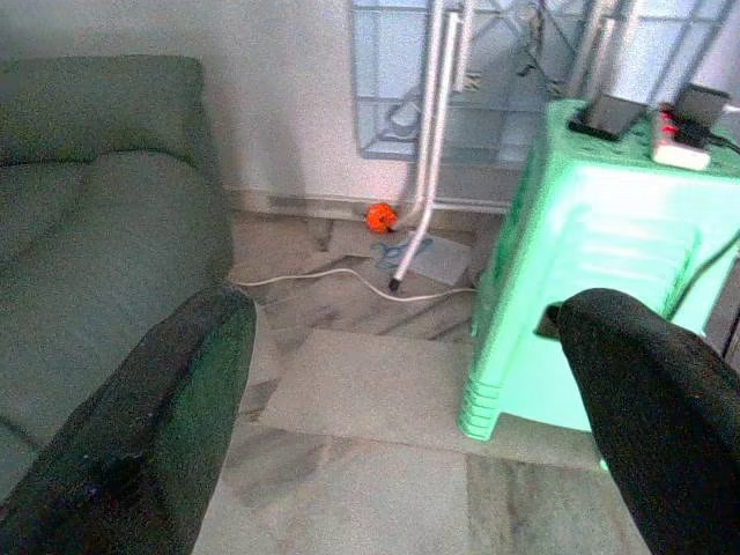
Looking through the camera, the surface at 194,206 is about 0.863 m away.
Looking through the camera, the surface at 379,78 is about 1.110 m away.
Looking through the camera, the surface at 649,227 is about 0.603 m away.
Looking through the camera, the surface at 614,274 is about 0.649 m away.
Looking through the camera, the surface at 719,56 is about 0.994 m away.
